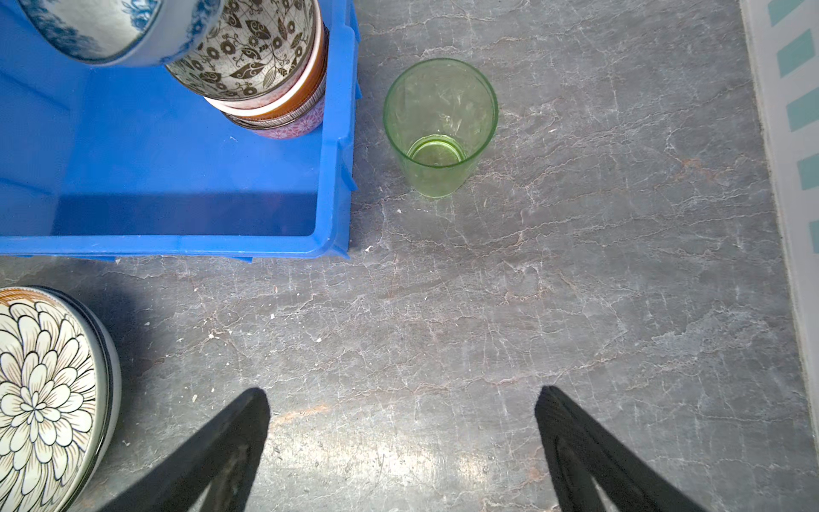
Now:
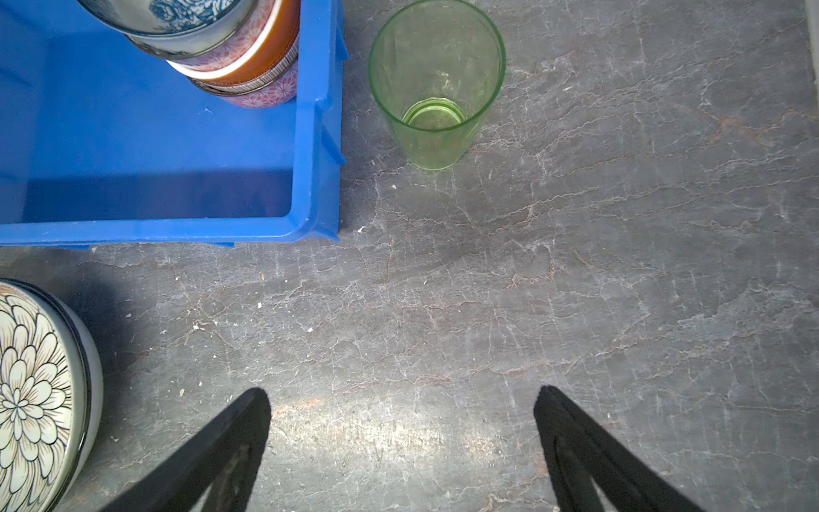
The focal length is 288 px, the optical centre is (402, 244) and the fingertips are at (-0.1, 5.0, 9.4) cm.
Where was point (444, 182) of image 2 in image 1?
[444, 208]
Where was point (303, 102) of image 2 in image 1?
[328, 139]
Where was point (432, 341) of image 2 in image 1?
[431, 352]
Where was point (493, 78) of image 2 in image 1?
[488, 123]
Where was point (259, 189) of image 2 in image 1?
[276, 210]
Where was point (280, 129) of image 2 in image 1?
[298, 158]
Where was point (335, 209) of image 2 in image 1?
[346, 229]
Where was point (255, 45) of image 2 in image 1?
[290, 90]
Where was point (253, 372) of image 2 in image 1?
[264, 379]
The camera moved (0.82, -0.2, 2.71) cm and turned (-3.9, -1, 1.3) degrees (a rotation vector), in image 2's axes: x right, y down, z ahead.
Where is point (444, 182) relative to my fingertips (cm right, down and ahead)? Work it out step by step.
Match in image 1: (444, 208)
Lens distortion: small
Without the rotation = (444, 208) rotated by (3.9, 1, -1.3) degrees = (449, 187)
Disparity in x = 449 − 444 = 5 px, too small to triangulate
Estimated depth ≈ 25.8 cm
Right of the camera ≈ 3.7 cm
Down from the camera ≈ -5.2 cm
From the fingertips = (right, down, depth) − fingertips = (3.7, -5.2, 25.8) − (-0.1, 5.0, 9.4) = (3.8, -10.2, 16.4) cm
Would closing now pinch that exact spot? no
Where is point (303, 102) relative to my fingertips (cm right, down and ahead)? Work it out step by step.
Match in image 1: (328, 139)
Lens distortion: small
Without the rotation = (328, 139) rotated by (3.9, 1, -1.3) degrees = (329, 118)
Disparity in x = 329 − 303 = 26 px
Pixels from centre = 329 − 402 = -73 px
Depth = (focal length × move right − pixels from centre × move ahead) ÷ disparity = (288 × 0.82 − (-73) × 2.71) ÷ 26 = (236.16 − (-197.83)) ÷ 26 = 433.99 ÷ 26 = 16.7 cm
Right of the camera ≈ -5.7 cm
Down from the camera ≈ -7.8 cm
From the fingertips = (right, down, depth) − fingertips = (-5.7, -7.8, 16.7) − (-0.1, 5.0, 9.4) = (-5.6, -12.8, 7.3) cm
Would closing now pinch that exact spot? no
